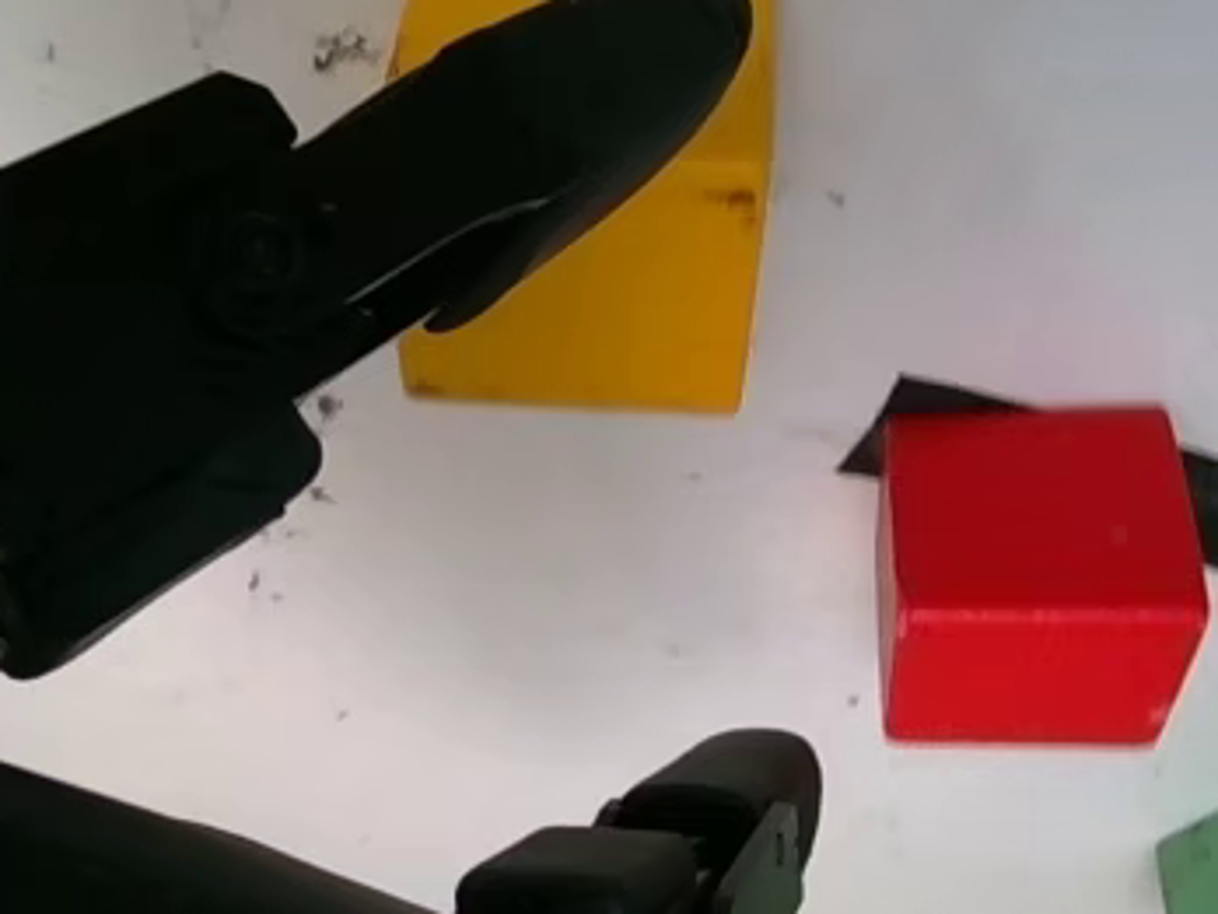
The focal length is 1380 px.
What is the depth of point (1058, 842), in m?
0.383
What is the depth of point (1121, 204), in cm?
21.8
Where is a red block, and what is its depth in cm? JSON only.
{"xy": [1037, 576], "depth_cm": 23.1}
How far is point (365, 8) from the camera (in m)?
0.212
